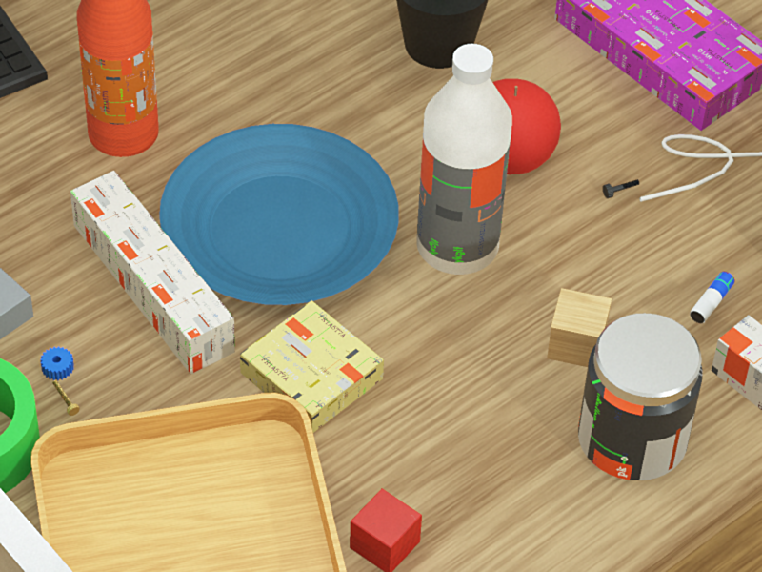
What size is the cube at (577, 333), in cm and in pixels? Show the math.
Real size: about 5.6 cm
Edge pixels: (571, 363), (586, 293)
Apparent size = sqrt((586 - 571)^2 + (363 - 293)^2) = 72 px
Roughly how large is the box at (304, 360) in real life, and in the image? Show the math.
Real size: about 8.6 cm
Edge pixels: (269, 331), (353, 400)
Apparent size = sqrt((353 - 269)^2 + (400 - 331)^2) = 109 px
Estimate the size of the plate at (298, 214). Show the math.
Real size: about 19.4 cm
Edge pixels: (160, 214), (398, 214)
Apparent size = 398 - 160 = 238 px
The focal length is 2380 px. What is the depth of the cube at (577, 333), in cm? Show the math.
Depth = focal length * real size / apparent size = 2380 * 5.6 / 72 = 185.1 cm
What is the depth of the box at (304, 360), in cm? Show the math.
Depth = focal length * real size / apparent size = 2380 * 8.6 / 109 = 187.8 cm
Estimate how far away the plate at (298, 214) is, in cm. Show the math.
Depth = focal length * real size / apparent size = 2380 * 19.4 / 238 = 194.0 cm
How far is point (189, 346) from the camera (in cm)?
183.3
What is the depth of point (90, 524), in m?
1.768
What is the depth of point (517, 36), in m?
2.107
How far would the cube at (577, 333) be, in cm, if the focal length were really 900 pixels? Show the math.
Depth = focal length * real size / apparent size = 900 * 5.6 / 72 = 70.0 cm
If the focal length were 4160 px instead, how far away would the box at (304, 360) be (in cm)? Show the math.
Depth = focal length * real size / apparent size = 4160 * 8.6 / 109 = 328.2 cm
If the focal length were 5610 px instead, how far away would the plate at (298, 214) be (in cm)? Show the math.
Depth = focal length * real size / apparent size = 5610 * 19.4 / 238 = 457.3 cm
